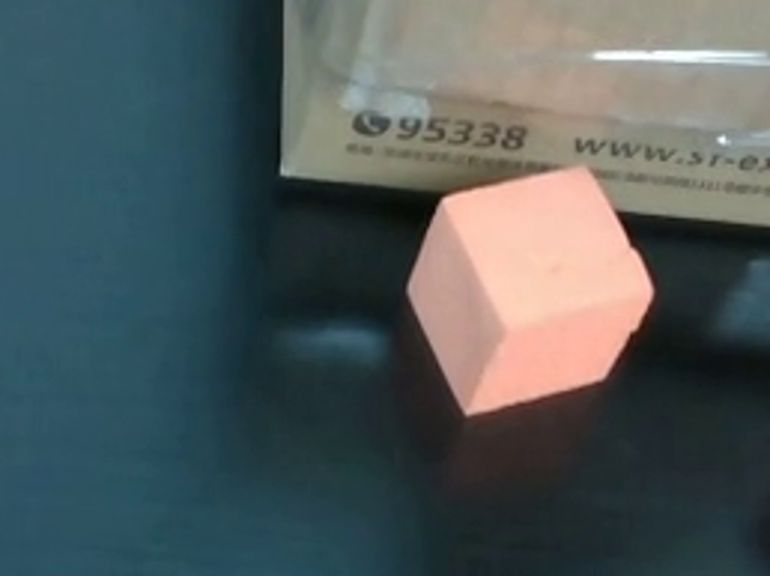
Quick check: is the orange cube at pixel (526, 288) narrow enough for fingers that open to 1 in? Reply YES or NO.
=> NO.
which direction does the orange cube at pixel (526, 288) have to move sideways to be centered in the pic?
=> Left.
